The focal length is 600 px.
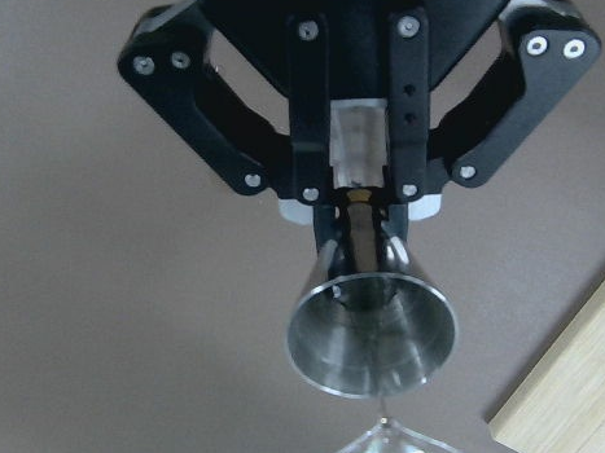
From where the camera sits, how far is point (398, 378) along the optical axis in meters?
0.176

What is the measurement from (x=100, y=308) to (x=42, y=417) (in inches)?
4.52

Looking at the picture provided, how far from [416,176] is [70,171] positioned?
309 millimetres

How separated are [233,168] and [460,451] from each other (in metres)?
0.388

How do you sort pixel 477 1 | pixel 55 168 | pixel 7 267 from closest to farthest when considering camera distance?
pixel 477 1 < pixel 55 168 < pixel 7 267

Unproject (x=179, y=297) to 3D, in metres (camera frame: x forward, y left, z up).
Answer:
(0.448, 0.090, -0.052)

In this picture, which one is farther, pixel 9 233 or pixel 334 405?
pixel 334 405

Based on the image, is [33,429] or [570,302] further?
[33,429]

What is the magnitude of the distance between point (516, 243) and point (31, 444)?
1.359ft

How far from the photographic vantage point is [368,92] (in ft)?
0.533

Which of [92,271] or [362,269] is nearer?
[362,269]

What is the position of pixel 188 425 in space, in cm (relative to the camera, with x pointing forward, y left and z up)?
(48.9, 9.0, -15.8)

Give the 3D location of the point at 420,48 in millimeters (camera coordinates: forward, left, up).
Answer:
(146, -29, 44)

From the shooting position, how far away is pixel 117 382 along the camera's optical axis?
1.571 feet

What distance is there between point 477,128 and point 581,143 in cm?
25.1

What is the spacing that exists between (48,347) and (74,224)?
0.347 ft

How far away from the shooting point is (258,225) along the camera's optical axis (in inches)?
16.68

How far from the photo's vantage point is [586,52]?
0.148 metres

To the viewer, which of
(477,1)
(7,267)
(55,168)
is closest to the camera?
(477,1)

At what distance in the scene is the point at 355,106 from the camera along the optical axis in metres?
0.168

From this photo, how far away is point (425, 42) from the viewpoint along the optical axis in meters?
0.145

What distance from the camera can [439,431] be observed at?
47.5 centimetres

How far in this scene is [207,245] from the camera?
1.417 ft
